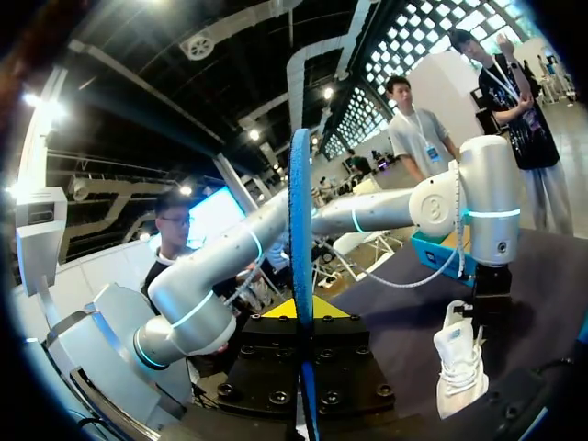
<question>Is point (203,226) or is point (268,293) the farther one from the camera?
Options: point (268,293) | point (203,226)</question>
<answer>point (268,293)</answer>
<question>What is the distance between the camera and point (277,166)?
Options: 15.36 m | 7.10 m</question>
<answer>7.10 m</answer>
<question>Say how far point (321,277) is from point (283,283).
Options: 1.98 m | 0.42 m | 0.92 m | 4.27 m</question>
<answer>0.92 m</answer>
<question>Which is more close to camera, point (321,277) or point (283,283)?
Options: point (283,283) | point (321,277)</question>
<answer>point (321,277)</answer>
